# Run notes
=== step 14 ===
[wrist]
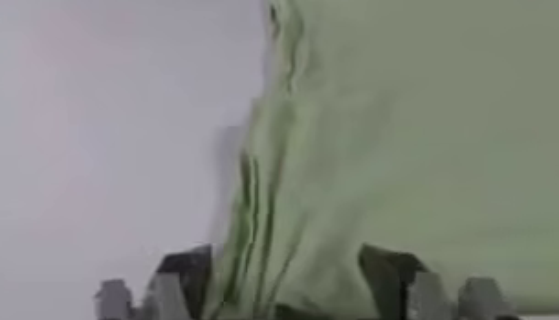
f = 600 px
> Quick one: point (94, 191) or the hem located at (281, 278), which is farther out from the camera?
point (94, 191)
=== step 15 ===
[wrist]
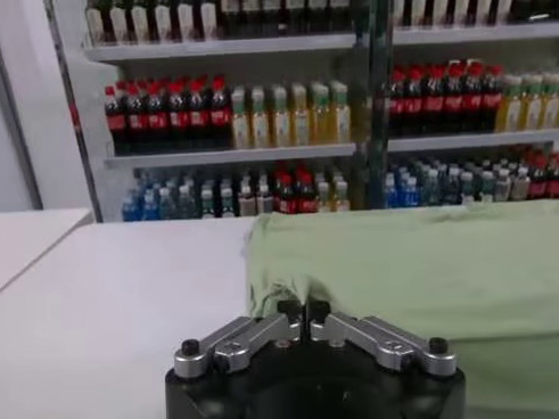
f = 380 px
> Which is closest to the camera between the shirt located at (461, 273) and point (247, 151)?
shirt located at (461, 273)
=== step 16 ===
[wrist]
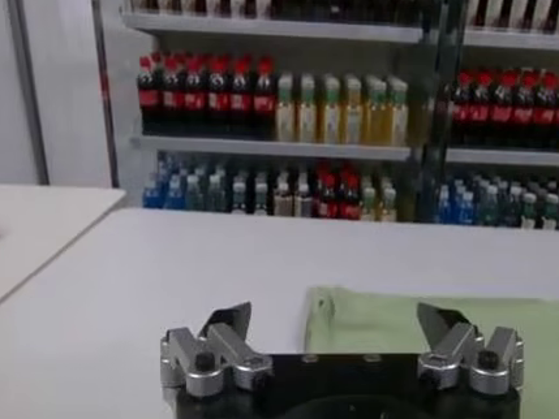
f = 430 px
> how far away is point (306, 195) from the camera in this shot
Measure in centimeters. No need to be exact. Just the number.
143
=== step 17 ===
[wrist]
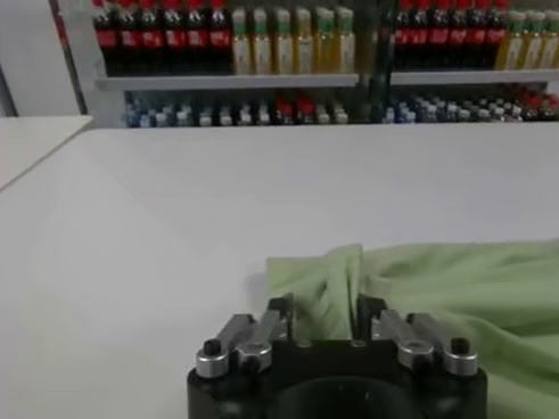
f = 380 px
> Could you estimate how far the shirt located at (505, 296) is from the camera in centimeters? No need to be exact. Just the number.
24
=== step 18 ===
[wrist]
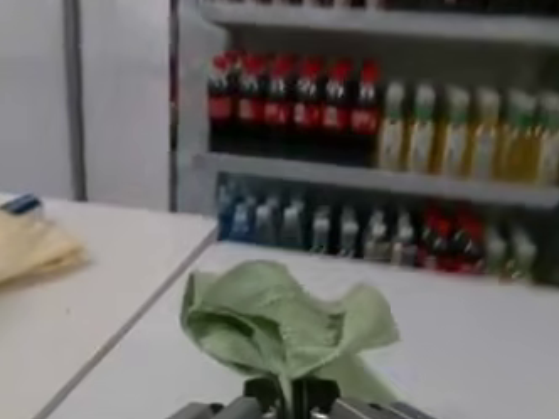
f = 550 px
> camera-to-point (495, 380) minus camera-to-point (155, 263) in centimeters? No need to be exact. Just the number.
-16
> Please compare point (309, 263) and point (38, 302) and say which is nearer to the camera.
point (38, 302)
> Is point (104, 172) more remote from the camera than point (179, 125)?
yes
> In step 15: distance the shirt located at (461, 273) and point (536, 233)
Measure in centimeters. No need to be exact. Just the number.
15
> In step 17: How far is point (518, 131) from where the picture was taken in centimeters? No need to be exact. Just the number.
55
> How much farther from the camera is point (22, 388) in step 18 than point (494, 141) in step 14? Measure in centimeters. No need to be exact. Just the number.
6
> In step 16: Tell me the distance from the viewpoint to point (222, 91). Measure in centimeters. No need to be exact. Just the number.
133
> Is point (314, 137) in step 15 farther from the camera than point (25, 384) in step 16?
yes
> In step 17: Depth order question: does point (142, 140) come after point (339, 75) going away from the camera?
no
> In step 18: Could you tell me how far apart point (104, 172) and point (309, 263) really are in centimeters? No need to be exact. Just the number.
183
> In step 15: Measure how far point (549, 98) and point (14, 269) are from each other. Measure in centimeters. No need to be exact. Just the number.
162
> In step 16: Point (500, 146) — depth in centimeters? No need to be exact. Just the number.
136
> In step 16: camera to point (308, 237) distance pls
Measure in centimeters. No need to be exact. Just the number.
55
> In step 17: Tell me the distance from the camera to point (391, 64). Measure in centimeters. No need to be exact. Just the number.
120
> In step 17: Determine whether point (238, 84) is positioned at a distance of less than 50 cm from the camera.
no
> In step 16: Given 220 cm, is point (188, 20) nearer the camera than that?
yes
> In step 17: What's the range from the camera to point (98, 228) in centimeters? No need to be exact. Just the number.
34
